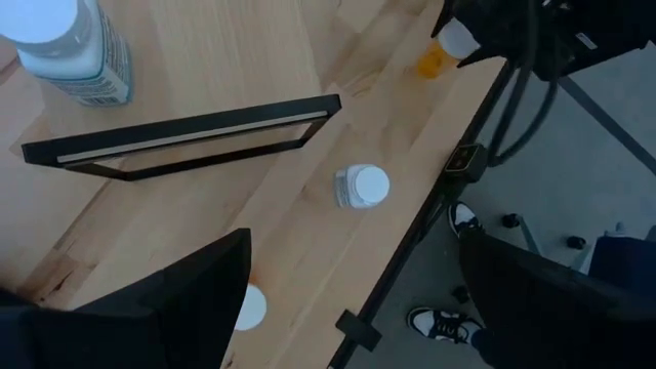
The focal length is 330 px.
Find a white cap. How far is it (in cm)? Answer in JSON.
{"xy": [372, 180], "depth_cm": 35.3}
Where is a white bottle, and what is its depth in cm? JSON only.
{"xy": [74, 51], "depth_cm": 17.1}
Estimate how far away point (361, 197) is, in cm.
35.1
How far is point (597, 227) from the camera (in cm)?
161.3
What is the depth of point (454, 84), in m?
0.481
